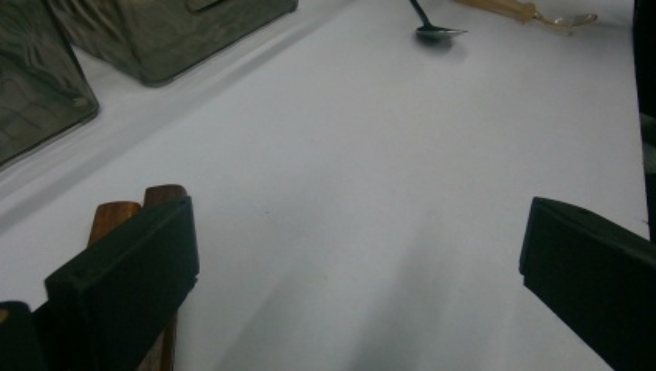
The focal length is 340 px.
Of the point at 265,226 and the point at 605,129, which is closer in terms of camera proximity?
the point at 265,226

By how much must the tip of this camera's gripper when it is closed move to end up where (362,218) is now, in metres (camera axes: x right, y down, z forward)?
(0.006, 0.008, 0.042)

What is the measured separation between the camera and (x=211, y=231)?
0.142 meters

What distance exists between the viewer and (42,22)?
0.451 feet

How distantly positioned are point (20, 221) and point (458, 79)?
0.257m

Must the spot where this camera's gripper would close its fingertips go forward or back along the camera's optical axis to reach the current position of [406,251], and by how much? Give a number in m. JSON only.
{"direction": "forward", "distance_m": 0.034}

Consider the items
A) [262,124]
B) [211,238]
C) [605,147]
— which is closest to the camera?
[211,238]

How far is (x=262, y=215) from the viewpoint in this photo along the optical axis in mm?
150

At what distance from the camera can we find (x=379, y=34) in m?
0.265

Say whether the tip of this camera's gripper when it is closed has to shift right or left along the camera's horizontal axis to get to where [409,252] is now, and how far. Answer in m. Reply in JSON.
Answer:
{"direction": "right", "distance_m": 0.026}

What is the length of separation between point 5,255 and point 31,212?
20 mm

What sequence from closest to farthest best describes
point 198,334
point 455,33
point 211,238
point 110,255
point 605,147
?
1. point 110,255
2. point 198,334
3. point 211,238
4. point 605,147
5. point 455,33

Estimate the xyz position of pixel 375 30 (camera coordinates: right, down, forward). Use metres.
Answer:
(0.038, -0.125, 0.269)

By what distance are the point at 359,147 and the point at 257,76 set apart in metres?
0.084

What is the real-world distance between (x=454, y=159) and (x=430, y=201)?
0.036m

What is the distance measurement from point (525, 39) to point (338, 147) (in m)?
0.225

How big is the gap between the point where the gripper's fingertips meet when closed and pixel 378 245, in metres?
0.041

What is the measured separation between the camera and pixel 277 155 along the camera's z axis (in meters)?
0.173

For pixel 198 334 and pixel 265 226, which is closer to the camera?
pixel 198 334

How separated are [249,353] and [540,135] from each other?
0.678 ft

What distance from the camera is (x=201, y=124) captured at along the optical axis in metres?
0.181

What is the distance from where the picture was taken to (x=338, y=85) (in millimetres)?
216

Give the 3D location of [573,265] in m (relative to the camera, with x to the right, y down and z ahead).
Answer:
(0.050, 0.016, 0.068)

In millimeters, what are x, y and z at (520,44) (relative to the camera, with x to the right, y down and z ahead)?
(164, -121, 284)

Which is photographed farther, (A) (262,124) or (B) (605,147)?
(B) (605,147)

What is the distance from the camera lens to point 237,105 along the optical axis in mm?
193

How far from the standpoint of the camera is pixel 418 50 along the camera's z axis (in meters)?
0.257
